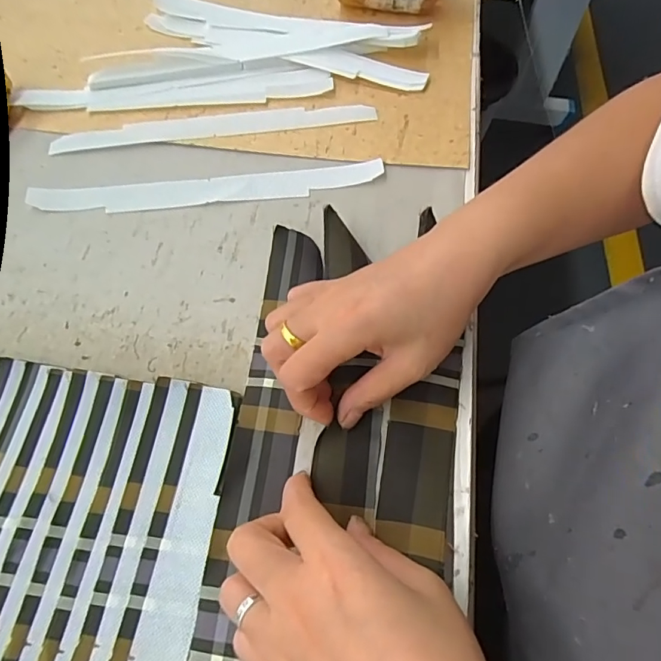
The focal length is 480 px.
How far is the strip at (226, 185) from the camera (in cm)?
35.4
